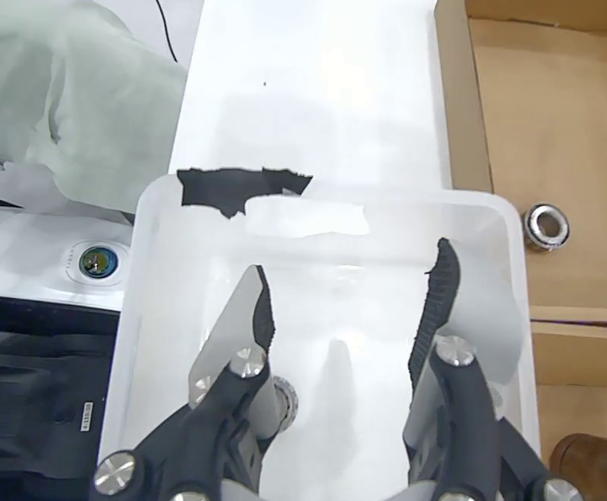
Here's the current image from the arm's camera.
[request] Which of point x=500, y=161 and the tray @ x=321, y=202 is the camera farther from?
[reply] Point x=500, y=161
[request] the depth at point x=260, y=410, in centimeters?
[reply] 8.4 centimeters
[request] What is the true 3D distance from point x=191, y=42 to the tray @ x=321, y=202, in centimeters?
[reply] 112.2 centimeters
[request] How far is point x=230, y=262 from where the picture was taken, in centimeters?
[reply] 27.8 centimeters
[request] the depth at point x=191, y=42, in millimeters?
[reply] 1101 millimeters
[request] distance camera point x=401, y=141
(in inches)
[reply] 12.1 inches
